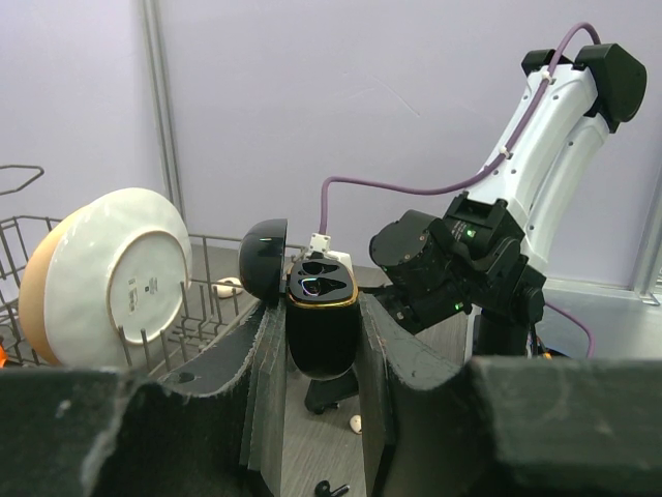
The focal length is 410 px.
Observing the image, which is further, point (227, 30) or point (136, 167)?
point (136, 167)

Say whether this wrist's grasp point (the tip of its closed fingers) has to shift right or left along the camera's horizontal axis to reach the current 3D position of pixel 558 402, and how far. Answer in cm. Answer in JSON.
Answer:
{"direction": "right", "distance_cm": 2.2}

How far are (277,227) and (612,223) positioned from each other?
801 millimetres

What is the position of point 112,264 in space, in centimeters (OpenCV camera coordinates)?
(-21.2, 1.3, 38.9)

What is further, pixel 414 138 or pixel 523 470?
pixel 414 138

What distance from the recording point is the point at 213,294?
0.667 metres

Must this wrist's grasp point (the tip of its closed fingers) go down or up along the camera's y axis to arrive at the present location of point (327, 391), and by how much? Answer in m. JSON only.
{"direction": "down", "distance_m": 0.134}

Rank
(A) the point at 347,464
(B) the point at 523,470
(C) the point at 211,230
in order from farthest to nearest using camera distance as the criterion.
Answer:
(C) the point at 211,230 → (A) the point at 347,464 → (B) the point at 523,470

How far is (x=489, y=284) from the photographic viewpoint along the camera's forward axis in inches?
16.08

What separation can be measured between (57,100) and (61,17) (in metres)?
0.143

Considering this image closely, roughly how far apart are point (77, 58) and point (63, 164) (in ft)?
0.643

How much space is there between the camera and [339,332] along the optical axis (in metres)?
0.128

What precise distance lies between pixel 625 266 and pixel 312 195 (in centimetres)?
62.1

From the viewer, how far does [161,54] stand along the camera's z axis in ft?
2.930

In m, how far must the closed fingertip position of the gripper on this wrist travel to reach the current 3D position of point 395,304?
0.275

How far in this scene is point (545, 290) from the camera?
74.8 cm

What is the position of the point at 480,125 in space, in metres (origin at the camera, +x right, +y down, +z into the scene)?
(0.272, -0.228, 0.739)

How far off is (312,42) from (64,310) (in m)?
0.655

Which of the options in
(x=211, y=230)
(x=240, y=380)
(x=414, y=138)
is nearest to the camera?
(x=240, y=380)

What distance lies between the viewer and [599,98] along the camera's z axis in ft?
1.451

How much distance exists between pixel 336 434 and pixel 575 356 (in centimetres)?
35.9

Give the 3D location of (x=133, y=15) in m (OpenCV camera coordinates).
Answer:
(-0.416, -0.494, 0.843)

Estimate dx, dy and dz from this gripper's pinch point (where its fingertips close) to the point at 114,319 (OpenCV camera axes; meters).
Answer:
(-0.211, 0.050, 0.249)

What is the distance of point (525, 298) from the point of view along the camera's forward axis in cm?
45.9

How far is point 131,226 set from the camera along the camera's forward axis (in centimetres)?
41.7

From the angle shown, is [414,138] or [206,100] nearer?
[414,138]

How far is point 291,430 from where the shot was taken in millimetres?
437
